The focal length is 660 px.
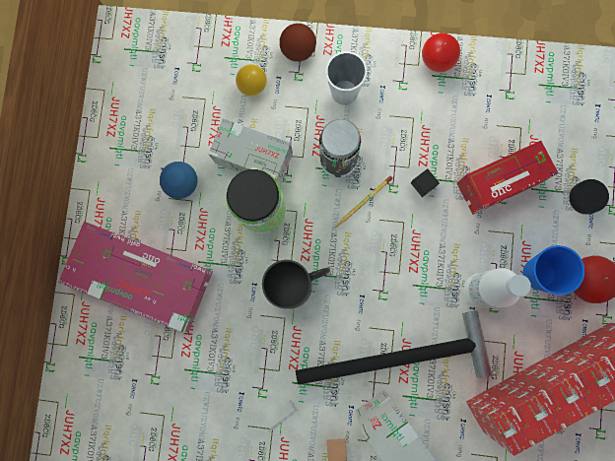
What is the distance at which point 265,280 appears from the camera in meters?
1.094

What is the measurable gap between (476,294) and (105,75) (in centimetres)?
77.4

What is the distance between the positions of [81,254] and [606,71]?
98.6 centimetres

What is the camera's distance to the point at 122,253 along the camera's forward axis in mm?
1125

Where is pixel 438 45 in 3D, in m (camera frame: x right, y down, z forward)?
(0.226, -0.320, 1.144)

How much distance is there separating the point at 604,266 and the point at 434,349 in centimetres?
30.6

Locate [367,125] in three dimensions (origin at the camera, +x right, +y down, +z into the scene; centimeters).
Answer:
(10.8, -19.0, 119.3)

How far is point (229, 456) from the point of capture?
1129mm

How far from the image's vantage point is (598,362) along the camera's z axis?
94.8 centimetres

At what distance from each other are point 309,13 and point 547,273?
1.364 m

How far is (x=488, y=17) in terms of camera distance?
215.9cm

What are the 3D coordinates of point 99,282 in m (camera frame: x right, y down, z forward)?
(-0.359, 0.089, 1.120)

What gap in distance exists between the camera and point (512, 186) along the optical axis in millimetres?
1094

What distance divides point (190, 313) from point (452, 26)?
148.3 cm

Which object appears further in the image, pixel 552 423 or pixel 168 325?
pixel 168 325

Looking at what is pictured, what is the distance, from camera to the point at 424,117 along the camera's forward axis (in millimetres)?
1192

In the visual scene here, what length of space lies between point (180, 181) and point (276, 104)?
0.758 feet

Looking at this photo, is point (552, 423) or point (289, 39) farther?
point (289, 39)

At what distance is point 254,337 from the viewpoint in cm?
115.3

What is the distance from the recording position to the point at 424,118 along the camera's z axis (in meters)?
1.192
